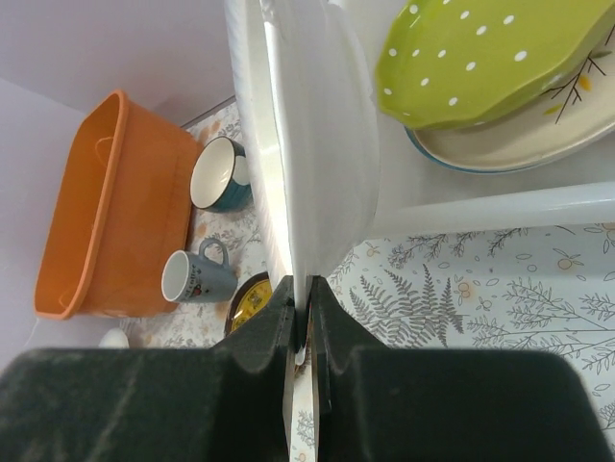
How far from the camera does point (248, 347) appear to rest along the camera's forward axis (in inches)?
3.11

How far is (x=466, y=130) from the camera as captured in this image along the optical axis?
11.60 inches

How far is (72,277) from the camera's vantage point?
0.727 metres

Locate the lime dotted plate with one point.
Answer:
(480,53)

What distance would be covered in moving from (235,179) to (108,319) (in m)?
0.529

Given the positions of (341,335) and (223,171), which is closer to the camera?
(341,335)

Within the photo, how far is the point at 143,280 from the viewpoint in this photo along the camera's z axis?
22.96 inches

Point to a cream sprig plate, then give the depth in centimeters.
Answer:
(538,130), 25.5 centimeters

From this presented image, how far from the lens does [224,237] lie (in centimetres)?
60.4

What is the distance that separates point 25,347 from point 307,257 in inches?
32.60

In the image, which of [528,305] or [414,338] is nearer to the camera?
[528,305]

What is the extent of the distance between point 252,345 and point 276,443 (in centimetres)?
2.1

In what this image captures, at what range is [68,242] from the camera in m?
0.728

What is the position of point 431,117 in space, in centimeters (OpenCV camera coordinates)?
(9.5, -9.0, 28.9)

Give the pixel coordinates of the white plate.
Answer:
[322,125]

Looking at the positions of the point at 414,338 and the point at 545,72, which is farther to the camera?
the point at 414,338

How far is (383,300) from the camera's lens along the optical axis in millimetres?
381

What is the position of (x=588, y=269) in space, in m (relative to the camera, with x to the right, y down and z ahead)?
(0.204, 0.025, 0.271)

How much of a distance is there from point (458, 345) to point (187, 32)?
564 mm

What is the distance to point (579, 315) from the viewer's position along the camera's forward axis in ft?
0.882
